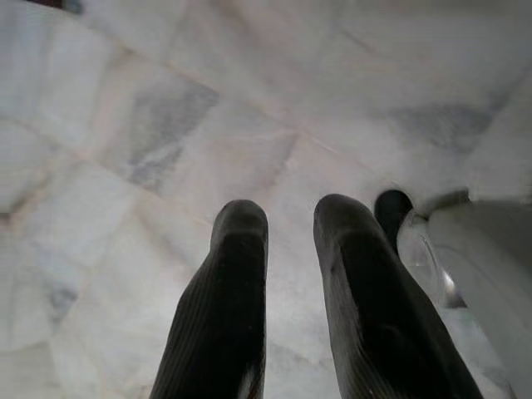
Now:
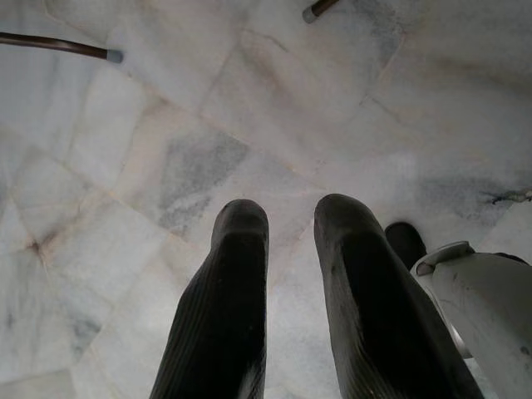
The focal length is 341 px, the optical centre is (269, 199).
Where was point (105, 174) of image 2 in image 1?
[72, 134]
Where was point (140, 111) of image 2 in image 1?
[105, 64]
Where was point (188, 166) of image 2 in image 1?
[157, 117]
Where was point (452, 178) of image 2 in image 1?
[426, 107]
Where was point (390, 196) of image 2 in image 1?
[365, 131]
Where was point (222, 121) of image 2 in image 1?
[189, 67]
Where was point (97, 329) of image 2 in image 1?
[74, 297]
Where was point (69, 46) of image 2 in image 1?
out of view
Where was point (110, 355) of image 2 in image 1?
[89, 323]
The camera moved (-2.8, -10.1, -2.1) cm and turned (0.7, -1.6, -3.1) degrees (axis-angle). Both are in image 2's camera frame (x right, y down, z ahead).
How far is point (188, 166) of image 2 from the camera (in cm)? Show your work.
In image 1: (157, 117)
Lens distortion: small
Corrected for the turn = (157, 117) rotated by (-0.7, 1.6, 3.1) degrees = (172, 116)
Parallax in y = 116 − 166 = -50 px
Pixels from centre = 116 − 199 = -83 px
Depth = (focal length × move down − pixels from centre × move ahead) / parallax = (341 × (-10.1) − (-83) × (-2.1)) / (-50) = (-3444.1 − 174.3) / (-50) = -3618.4 / (-50) = 72.4 cm
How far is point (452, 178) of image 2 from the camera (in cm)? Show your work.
In image 1: (426, 107)
Lens distortion: small
Corrected for the turn = (426, 107) rotated by (-0.7, 1.6, 3.1) degrees = (442, 119)
Parallax in y = 119 − 178 = -59 px
Pixels from centre = 119 − 199 = -80 px
Depth = (focal length × move down − pixels from centre × move ahead) / parallax = (341 × (-10.1) − (-80) × (-2.1)) / (-59) = (-3444.1 − 168) / (-59) = -3612.1 / (-59) = 61.2 cm
